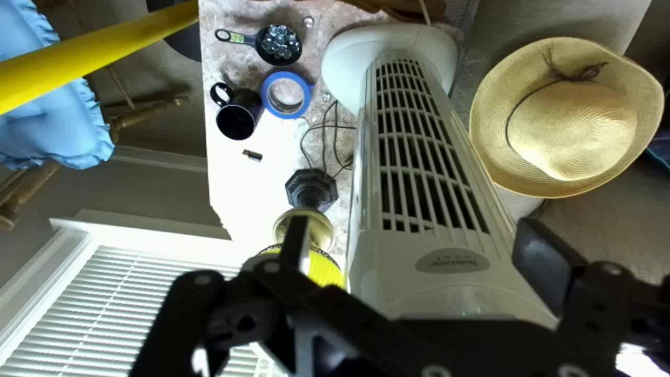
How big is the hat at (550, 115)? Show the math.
Physical size ≈ 32.2 cm
Edge pixels: (482, 81), (635, 158)
Size in pixels = √((635 − 482)² + (158 − 81)²) = 171 px
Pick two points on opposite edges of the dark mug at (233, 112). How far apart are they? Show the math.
Physical size ≈ 9.5 cm
Edge pixels: (228, 136), (239, 89)
Size in pixels = √((239 − 228)² + (136 − 89)²) = 48 px
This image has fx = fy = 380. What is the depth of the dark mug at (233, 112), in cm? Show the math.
Distance from the camera = focal length × physical size / size in pixels = 380 × 9.5 / 48 = 75.2 cm
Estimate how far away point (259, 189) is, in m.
0.94
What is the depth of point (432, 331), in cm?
9.1
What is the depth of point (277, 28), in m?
0.71
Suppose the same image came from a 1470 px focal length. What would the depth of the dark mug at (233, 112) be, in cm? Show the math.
Distance from the camera = focal length × physical size / size in pixels = 1470 × 9.5 / 48 = 290.9 cm
